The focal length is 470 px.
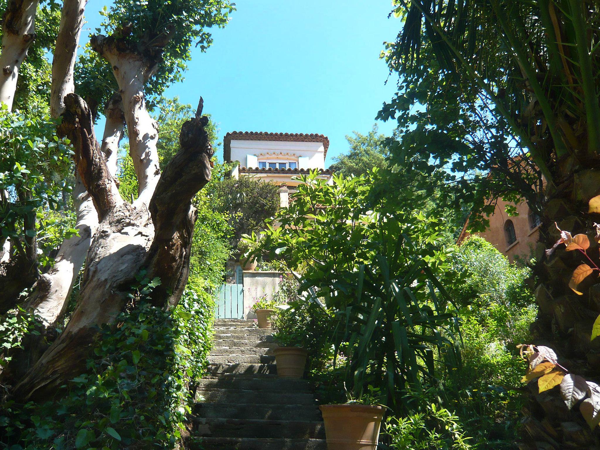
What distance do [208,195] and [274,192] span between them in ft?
30.9

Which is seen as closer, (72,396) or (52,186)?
(72,396)

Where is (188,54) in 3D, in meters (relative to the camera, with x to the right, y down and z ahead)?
(-1.91, -2.92, 7.98)

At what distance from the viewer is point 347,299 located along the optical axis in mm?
5055

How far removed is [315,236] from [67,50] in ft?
11.7

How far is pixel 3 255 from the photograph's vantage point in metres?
4.61

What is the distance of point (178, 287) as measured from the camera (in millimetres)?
3951

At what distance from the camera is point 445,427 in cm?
360

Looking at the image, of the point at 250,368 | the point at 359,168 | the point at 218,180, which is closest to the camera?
the point at 250,368

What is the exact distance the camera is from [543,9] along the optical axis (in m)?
2.32

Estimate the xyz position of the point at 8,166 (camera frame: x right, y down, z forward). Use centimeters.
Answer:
(-216, -43, 346)

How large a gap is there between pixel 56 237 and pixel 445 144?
4779 millimetres

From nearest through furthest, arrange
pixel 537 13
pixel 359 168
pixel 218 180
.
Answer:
pixel 537 13, pixel 218 180, pixel 359 168

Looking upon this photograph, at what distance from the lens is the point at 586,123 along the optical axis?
215cm

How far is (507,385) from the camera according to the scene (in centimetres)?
471

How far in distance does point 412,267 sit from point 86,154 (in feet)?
11.3

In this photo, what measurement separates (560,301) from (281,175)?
22.3m

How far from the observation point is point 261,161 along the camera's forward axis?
2653 centimetres

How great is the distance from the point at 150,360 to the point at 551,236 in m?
2.73

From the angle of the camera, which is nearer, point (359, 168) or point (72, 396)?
point (72, 396)

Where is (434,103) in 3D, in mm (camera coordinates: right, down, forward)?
(1670, -1513, 5820)

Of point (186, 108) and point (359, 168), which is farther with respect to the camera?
point (359, 168)

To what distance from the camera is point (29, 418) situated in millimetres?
3434
